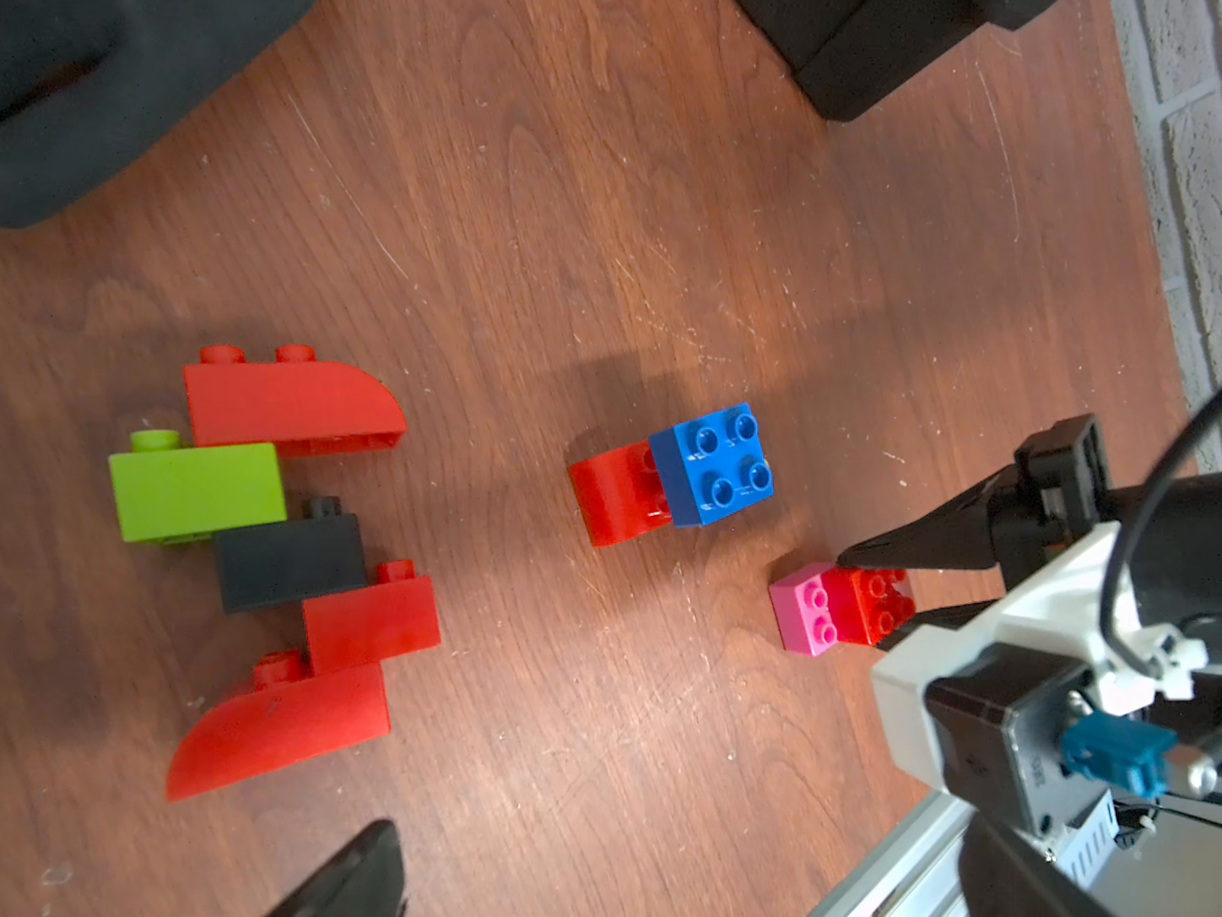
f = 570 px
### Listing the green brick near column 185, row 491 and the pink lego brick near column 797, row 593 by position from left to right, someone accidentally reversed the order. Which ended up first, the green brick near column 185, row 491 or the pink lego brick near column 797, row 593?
The pink lego brick

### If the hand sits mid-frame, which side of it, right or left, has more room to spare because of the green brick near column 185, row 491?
Right

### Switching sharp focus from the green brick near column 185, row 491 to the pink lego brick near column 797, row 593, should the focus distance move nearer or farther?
Farther

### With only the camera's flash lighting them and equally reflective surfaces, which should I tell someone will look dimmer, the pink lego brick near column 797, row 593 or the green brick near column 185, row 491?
The pink lego brick

